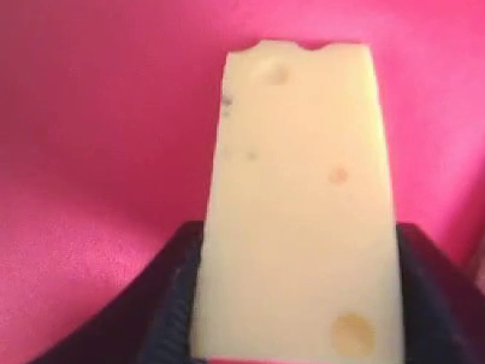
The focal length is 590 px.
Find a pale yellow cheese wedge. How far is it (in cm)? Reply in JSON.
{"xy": [300, 275], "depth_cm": 10.1}
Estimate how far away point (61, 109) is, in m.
0.143
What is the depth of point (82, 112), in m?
0.143
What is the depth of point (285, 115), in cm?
12.1
